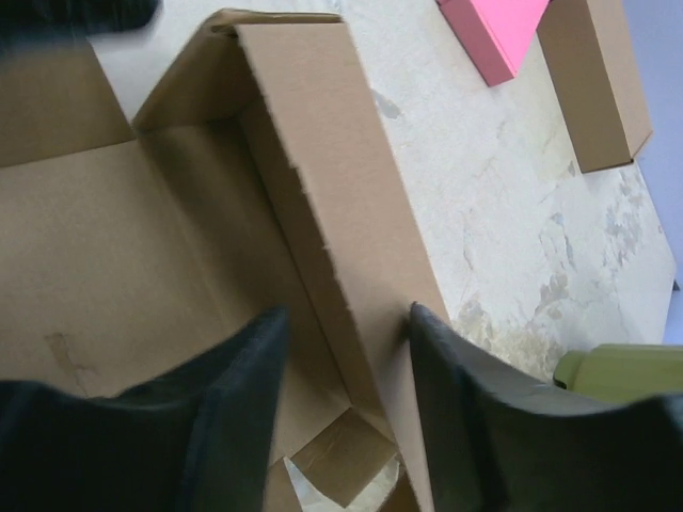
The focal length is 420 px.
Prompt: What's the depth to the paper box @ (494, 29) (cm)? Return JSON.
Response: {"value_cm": 32.8}

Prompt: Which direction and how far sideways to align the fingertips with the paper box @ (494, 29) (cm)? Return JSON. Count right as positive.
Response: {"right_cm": 11.5}

